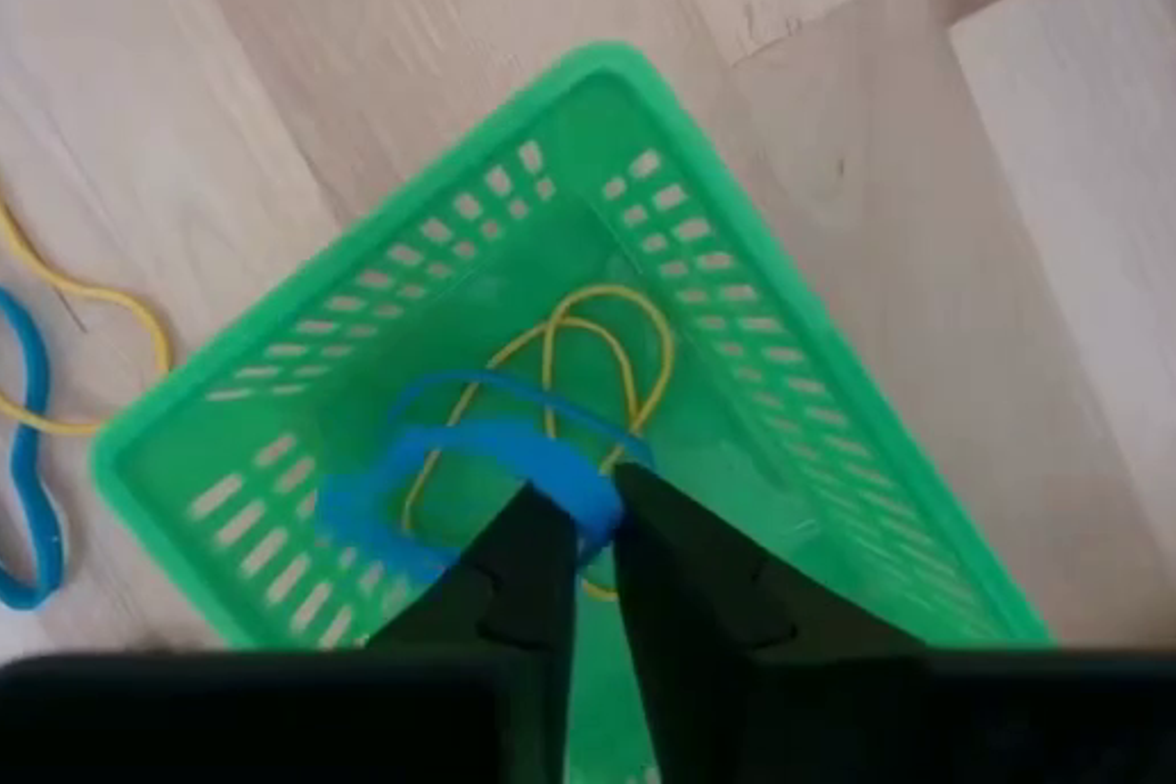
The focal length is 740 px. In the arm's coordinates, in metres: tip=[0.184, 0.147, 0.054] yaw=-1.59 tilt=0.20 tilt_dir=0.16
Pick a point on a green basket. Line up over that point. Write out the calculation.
Green basket: at (557, 374)
Going straight down, the gripper lands at: (586, 410)
Error right in the picture ≈ -0.006 m
Error up in the picture ≈ 0.008 m
Picture right, in the arm's axes = (cos(yaw), sin(yaw)) = (cos(-1.59), sin(-1.59)) = (-0.019, -1.000)
Picture up, in the arm's axes = (-sin(yaw), cos(yaw)) = (1.000, -0.019)
Move = error right × picture right + error up × picture up = -0.006 × (-0.019, -1.000) + 0.008 × (1.000, -0.019) = (0.008, 0.006) m
Goal = tip + move = (0.184, 0.147) + (0.008, 0.006) = (0.192, 0.153) m
Distance to move = √(0.008² + 0.006²) = 0.010 m
Lined up to begin with (within 0.02 m)? 0.010 < 0.02, so yes
